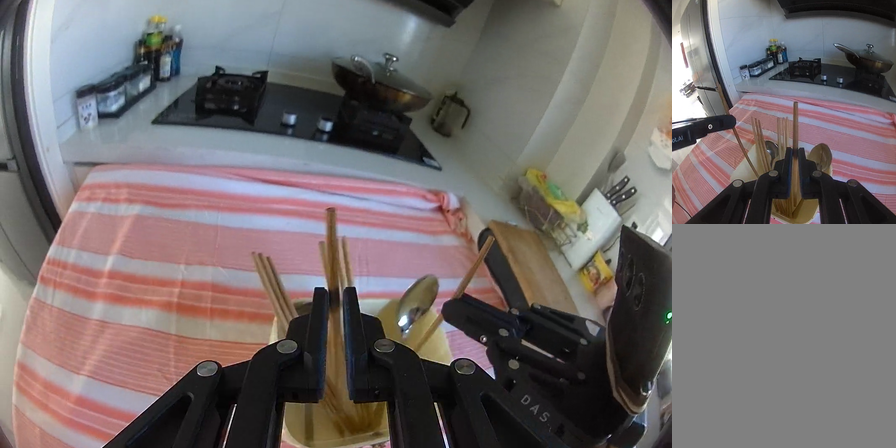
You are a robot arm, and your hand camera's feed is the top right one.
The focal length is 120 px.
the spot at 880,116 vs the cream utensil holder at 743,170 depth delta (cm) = 15.0
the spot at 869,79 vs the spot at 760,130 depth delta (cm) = 27.0
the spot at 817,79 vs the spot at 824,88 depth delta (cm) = 8.2
